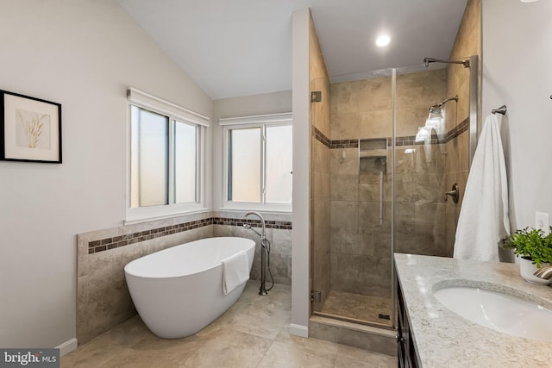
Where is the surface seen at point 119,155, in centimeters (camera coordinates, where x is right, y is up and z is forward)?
(-139, 25, 227)

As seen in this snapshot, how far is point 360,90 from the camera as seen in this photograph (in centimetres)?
245

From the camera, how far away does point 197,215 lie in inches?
127

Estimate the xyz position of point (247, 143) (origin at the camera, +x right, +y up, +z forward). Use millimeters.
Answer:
(-386, 542, 3432)

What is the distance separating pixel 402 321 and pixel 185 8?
2737 mm

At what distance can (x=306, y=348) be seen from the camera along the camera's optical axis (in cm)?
194

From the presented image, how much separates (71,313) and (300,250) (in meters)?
1.79

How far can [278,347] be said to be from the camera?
1946mm

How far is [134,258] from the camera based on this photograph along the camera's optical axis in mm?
2400

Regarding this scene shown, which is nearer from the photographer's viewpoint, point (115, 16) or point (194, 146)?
point (115, 16)

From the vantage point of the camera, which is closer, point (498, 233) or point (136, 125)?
point (498, 233)

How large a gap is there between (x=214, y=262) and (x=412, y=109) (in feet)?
8.43

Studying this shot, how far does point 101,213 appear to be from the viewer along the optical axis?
2.13 meters

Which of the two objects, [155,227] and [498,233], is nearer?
[498,233]

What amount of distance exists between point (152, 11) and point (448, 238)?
3172 mm

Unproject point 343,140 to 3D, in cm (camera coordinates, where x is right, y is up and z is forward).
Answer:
(66, 43, 251)

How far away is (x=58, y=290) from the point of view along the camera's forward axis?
1838 millimetres

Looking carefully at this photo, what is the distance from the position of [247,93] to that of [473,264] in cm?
289

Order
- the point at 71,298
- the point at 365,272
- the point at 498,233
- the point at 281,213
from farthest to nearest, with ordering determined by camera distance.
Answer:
the point at 281,213
the point at 365,272
the point at 71,298
the point at 498,233

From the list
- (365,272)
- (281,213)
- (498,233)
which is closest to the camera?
(498,233)

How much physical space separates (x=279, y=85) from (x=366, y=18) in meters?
1.19

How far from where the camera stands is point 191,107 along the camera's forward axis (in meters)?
3.10

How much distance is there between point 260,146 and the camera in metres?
3.35
